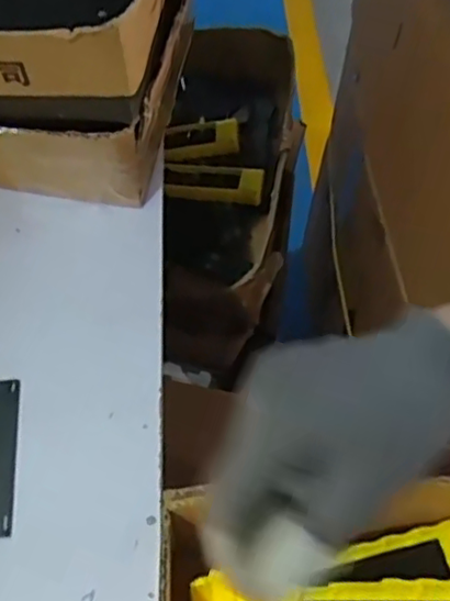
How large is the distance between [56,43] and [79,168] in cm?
9.7

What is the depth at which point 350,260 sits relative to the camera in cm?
80.9

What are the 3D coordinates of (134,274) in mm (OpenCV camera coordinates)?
(-62, -18, 463)

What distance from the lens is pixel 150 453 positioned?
0.39 meters

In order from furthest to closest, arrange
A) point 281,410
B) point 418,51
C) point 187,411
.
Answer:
point 187,411
point 418,51
point 281,410

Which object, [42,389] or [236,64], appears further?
[236,64]

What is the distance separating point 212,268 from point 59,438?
34.6cm

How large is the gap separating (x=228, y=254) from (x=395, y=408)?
0.44 meters

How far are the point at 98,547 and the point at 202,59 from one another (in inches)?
26.02

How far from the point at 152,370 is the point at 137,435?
1.75 inches

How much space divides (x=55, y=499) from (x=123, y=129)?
22.7 centimetres

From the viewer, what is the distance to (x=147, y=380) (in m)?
0.42

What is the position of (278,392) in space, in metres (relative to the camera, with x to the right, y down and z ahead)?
(0.021, 0.037, 0.278)

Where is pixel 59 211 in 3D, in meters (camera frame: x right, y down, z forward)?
(-0.120, -0.065, 0.487)

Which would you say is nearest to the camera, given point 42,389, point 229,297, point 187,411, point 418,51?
point 42,389

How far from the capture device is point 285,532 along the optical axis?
0.26 metres

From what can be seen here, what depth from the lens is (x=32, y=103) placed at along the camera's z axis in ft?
1.35

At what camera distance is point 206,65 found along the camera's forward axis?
2.821 feet

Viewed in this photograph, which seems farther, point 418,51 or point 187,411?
point 187,411

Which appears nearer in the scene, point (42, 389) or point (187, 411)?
point (42, 389)

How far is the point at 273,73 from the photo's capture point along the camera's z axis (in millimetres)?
847

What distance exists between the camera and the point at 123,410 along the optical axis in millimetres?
406

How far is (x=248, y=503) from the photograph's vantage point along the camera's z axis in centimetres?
26.7
